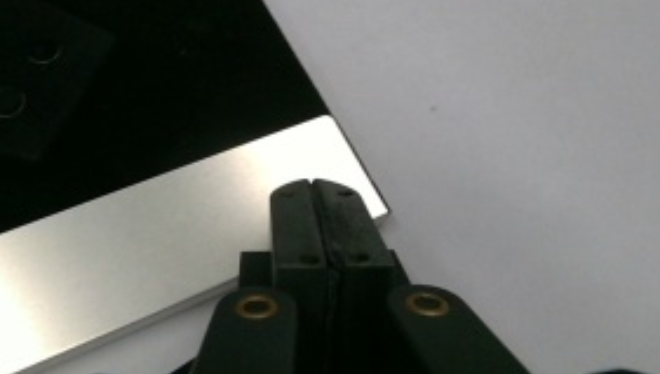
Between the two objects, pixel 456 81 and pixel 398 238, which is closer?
pixel 398 238

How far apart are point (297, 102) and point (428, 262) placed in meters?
0.05

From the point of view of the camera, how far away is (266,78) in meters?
0.13

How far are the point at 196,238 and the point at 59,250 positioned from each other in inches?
1.17

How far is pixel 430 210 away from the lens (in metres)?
0.13

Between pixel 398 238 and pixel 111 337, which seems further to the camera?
pixel 398 238

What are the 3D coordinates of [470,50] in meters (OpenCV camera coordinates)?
(0.039, -0.038, 0.149)

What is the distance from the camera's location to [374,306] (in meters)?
0.08

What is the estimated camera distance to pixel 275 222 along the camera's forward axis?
0.283 feet

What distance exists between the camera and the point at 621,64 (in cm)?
15.6

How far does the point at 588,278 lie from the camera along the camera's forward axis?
12.6 centimetres

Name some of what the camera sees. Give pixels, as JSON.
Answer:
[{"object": "silver band", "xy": [64, 269]}]

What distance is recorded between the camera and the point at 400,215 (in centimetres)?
12.4

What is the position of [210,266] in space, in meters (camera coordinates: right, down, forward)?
(-0.026, 0.018, 0.110)

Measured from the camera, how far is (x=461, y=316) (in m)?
0.07

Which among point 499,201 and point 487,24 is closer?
point 499,201

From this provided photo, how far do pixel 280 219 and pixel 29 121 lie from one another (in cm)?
7.2

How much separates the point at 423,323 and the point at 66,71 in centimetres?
10.5
